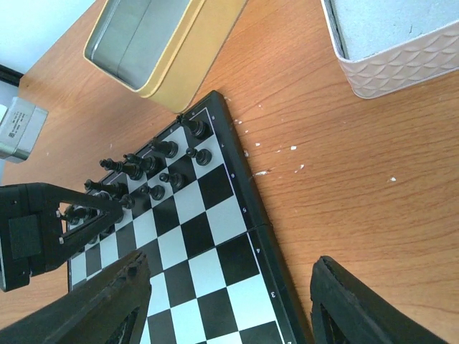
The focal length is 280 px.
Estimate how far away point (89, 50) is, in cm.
37.7
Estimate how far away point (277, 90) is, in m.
0.250
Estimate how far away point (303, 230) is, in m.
0.208
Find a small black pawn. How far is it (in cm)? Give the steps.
Pixel: (203, 155)
Endpoints: (187, 156), (210, 157)
Size in pixels = √((210 - 187)² + (157 - 156)²) = 23 px
Actual size ≈ 2.1 cm
Distance = focal length · actual size / size in pixels = 280 · 2.1 / 23 = 25.6 cm
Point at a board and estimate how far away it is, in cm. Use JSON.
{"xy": [224, 289], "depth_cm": 21.7}
